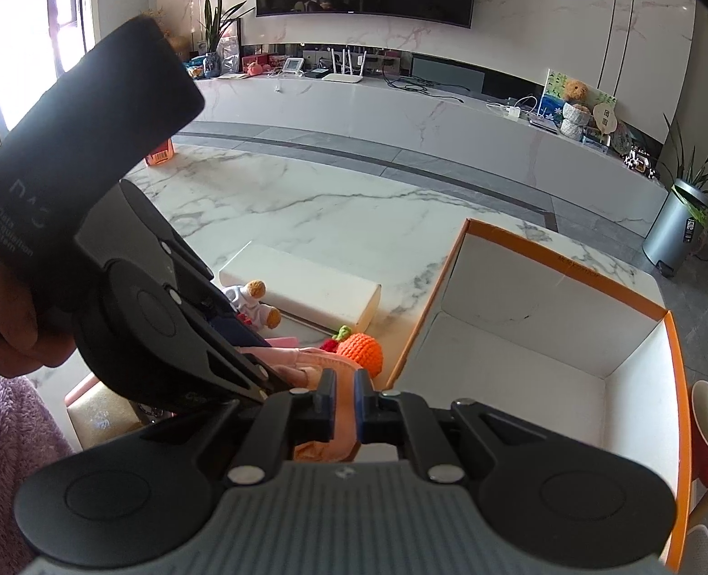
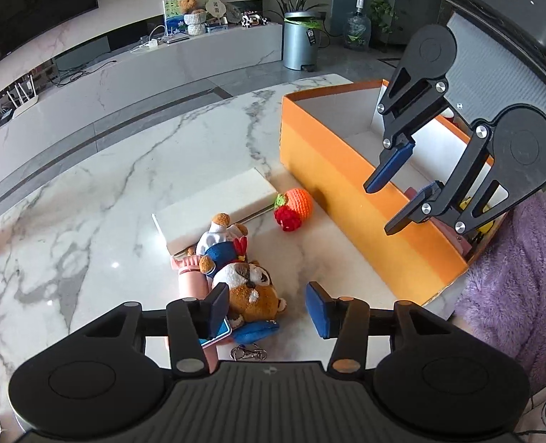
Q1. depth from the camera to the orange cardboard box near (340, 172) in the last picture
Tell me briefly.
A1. About 11.1 inches.

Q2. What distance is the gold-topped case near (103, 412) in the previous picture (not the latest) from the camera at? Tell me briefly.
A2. Looks like 7.4 inches.

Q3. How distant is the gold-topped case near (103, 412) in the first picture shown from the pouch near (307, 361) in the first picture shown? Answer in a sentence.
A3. I get 6.5 inches.

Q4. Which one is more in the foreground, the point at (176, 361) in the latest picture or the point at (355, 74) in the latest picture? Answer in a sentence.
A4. The point at (176, 361) in the latest picture is nearer the lens.

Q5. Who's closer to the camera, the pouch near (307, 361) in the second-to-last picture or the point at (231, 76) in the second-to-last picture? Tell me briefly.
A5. The pouch near (307, 361) in the second-to-last picture, I think.

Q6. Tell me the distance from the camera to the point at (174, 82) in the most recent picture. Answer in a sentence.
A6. Its depth is about 55.6 inches.

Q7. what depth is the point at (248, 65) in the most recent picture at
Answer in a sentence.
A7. It's roughly 63.9 inches from the lens.

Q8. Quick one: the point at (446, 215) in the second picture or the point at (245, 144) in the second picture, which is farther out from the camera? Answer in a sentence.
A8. The point at (245, 144) in the second picture lies farther out.

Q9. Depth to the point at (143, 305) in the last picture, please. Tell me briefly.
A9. Around 10.3 inches.

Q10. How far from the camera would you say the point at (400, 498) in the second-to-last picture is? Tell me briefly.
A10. About 1.9 inches from the camera.

